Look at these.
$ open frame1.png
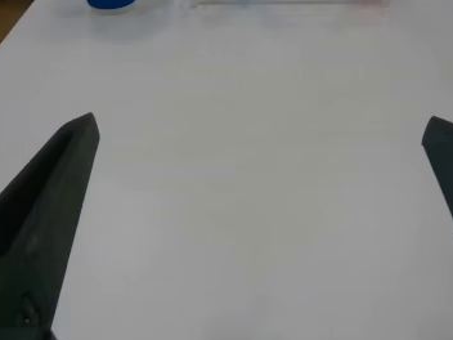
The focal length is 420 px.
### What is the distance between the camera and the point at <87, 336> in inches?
8.9 inches

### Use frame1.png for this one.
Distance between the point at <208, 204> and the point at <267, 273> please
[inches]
2.5 inches

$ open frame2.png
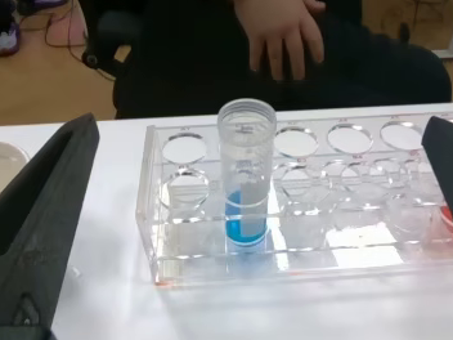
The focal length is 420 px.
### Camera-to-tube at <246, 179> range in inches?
9.0 inches

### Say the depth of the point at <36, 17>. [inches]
82.8 inches

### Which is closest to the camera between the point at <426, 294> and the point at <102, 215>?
the point at <426, 294>

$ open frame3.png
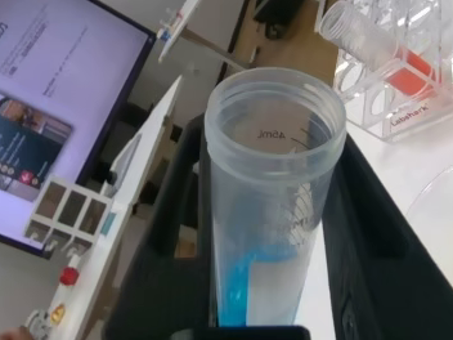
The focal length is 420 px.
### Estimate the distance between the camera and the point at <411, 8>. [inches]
16.0 inches

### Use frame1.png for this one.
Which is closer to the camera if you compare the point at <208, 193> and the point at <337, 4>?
the point at <208, 193>

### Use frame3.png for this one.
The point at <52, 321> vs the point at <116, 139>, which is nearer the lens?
the point at <52, 321>

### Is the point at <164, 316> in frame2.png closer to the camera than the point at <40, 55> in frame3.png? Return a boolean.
true

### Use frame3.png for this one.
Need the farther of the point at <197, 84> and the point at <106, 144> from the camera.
the point at <197, 84>

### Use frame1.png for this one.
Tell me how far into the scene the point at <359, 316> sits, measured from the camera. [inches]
9.1 inches

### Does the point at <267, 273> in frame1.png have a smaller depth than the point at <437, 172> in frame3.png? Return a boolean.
true

